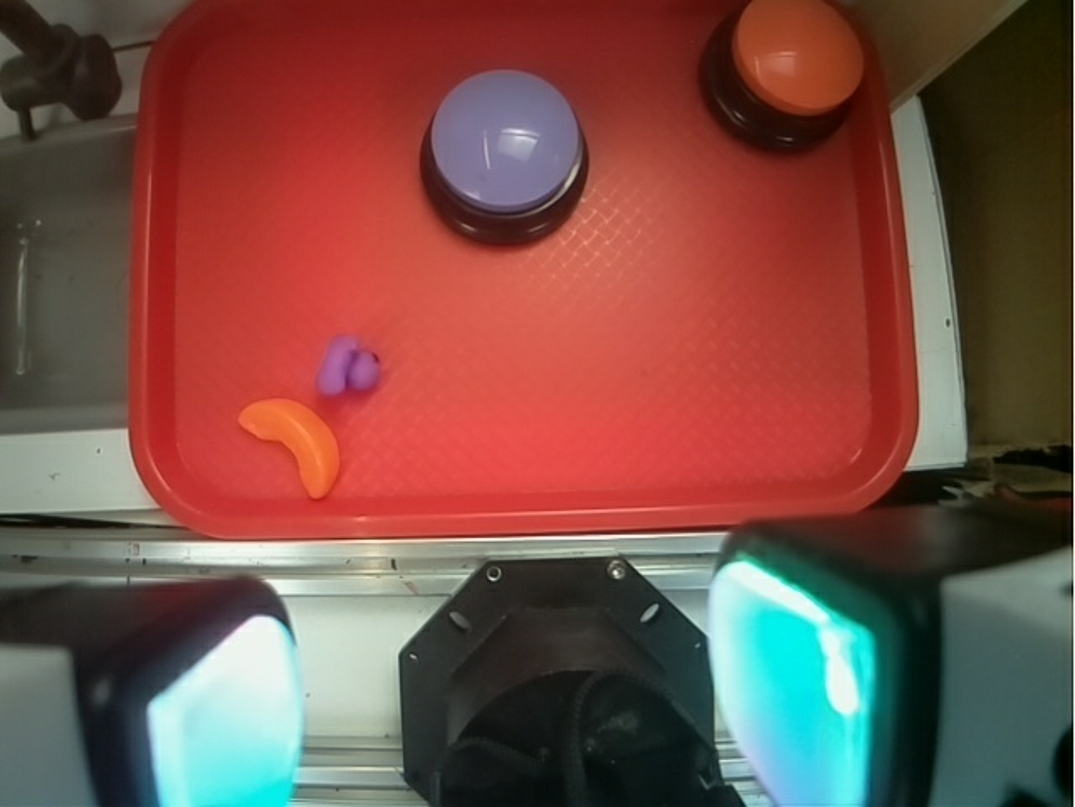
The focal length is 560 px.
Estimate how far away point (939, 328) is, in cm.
30.5
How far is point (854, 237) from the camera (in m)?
0.30
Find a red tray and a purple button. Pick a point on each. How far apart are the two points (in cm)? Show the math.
Red tray: pixel (692, 360), depth ~ 29.6 cm
Purple button: pixel (506, 138), depth ~ 26.1 cm
Gap across the image ~ 14.3 cm
Depth gap = 29.6 - 26.1 = 3.5 cm
Straight-line distance = sqrt(gap across the image**2 + depth gap**2) = sqrt(14.3**2 + 3.5**2) = 14.7 cm
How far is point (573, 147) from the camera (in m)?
0.26
